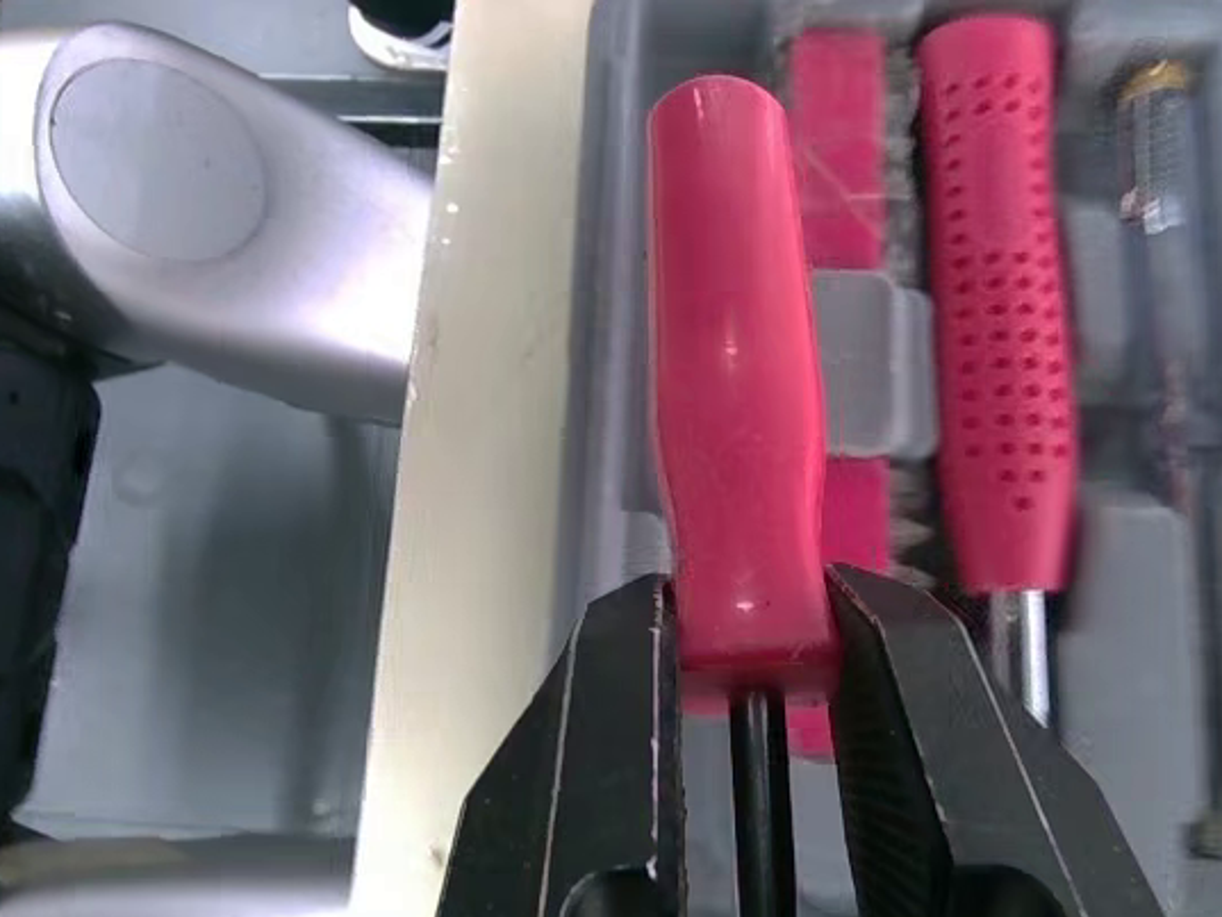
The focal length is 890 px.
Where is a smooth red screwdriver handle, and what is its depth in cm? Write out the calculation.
Position in the image: (736, 399)
Endpoints: (651, 388), (819, 380)
Span in pixels = sqrt((819 - 651)^2 + (388 - 380)^2) = 168 px
Physical span: about 1.9 cm
Depth = focal length * physical span / span in pixels = 890 * 1.9 / 168 = 10.1 cm
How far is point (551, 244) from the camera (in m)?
0.167
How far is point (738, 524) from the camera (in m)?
0.091
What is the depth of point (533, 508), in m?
0.160
